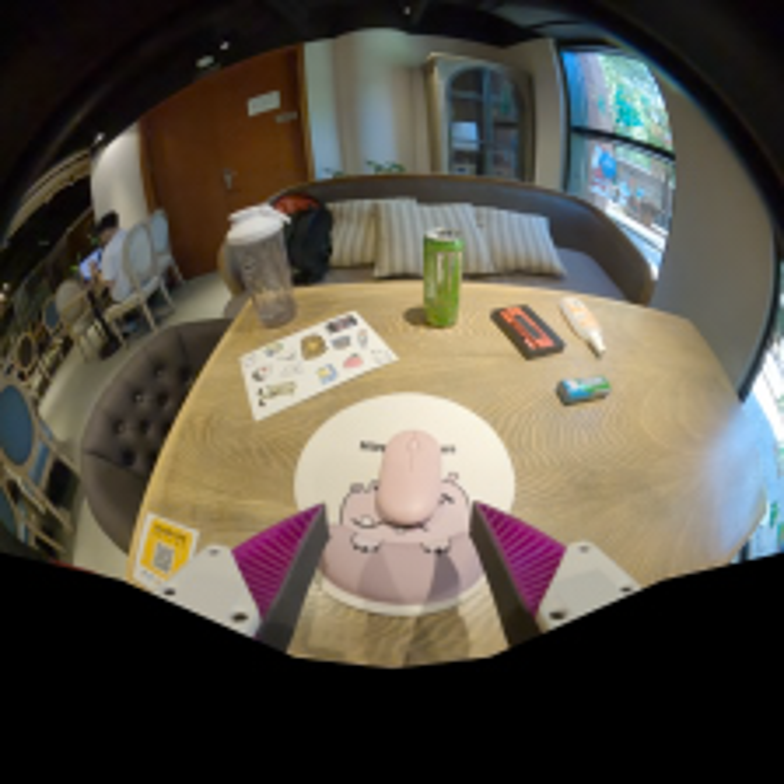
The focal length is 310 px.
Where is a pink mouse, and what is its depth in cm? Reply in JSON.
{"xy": [411, 484], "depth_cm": 28.9}
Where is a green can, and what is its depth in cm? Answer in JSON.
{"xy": [442, 274], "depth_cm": 40.8}
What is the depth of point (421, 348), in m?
0.446
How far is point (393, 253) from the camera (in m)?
1.058
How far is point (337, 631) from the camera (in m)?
0.200
